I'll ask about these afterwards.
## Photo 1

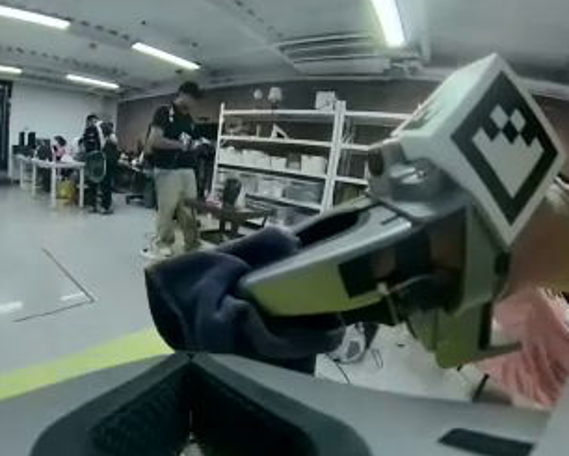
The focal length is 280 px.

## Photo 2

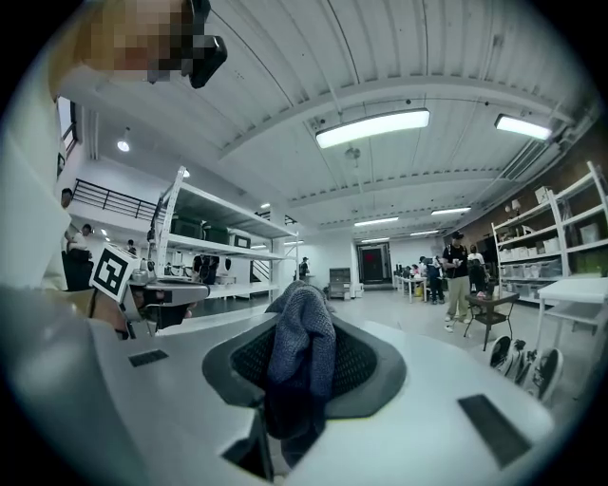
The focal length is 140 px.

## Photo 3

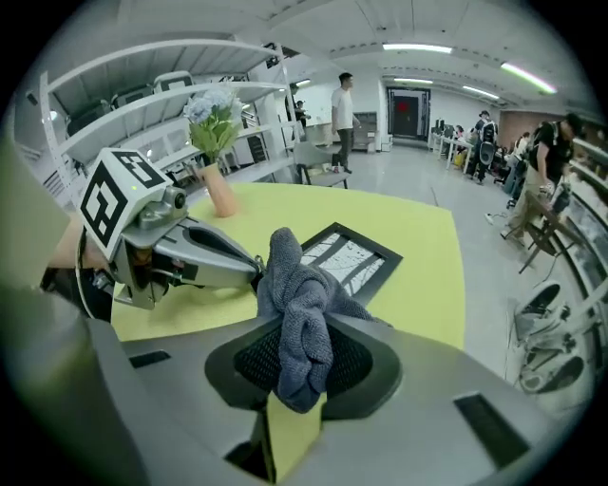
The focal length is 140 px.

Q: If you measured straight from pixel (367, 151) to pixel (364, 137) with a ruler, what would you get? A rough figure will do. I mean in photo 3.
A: 0.4 m
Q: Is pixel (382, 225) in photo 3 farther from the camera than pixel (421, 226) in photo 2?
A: no
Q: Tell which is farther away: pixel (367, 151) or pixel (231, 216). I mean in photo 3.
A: pixel (367, 151)
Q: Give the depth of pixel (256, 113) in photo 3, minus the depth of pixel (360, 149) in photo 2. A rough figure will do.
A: -0.4 m
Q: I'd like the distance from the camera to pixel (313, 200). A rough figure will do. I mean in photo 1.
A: 4.1 m
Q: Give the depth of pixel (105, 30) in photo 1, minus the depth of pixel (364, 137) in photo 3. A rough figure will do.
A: -0.7 m
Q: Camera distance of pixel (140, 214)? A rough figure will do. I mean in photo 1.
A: 4.1 m
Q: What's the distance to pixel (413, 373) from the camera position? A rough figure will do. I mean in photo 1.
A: 1.8 m
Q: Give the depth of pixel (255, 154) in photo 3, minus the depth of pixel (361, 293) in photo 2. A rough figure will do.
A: -2.1 m
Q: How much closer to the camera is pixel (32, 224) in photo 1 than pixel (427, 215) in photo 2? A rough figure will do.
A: 1.2 m
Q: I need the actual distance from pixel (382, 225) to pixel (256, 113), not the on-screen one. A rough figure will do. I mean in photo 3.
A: 2.2 m
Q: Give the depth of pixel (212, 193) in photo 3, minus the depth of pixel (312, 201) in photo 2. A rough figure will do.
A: -2.9 m
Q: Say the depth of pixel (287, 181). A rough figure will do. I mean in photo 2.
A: 2.7 m
